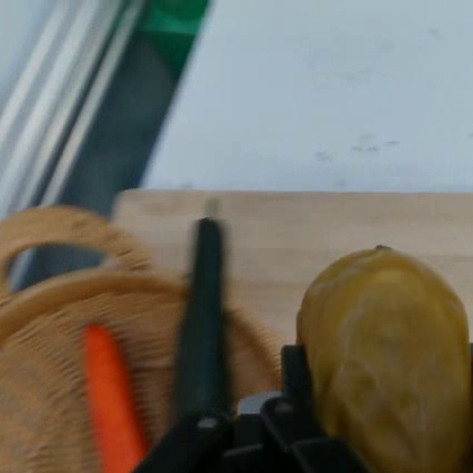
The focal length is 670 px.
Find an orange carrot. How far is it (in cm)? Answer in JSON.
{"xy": [111, 404], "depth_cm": 41.1}
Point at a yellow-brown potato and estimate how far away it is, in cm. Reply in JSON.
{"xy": [386, 359], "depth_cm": 15.4}
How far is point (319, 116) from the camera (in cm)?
52.1
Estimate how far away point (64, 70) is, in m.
0.617
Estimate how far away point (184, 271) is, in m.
0.480
